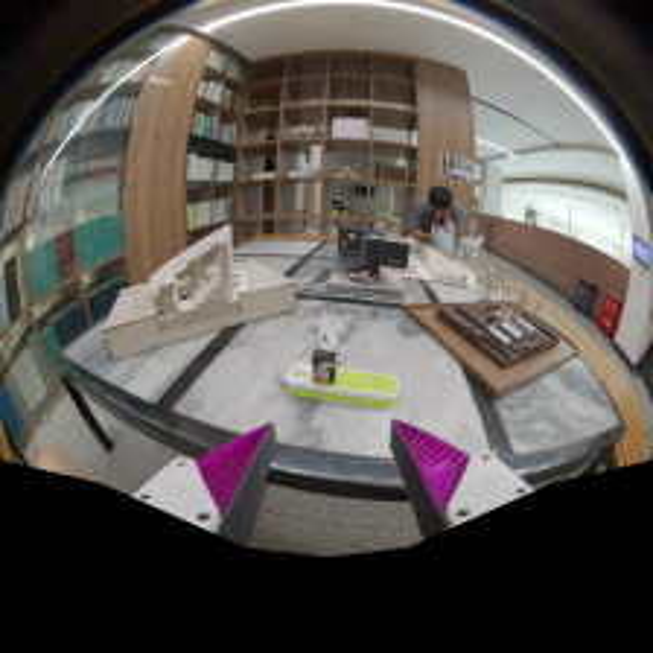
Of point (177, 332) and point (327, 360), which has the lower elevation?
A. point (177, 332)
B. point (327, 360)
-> A
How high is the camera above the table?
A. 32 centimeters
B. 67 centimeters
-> A
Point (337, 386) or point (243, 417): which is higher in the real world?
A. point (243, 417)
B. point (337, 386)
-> B
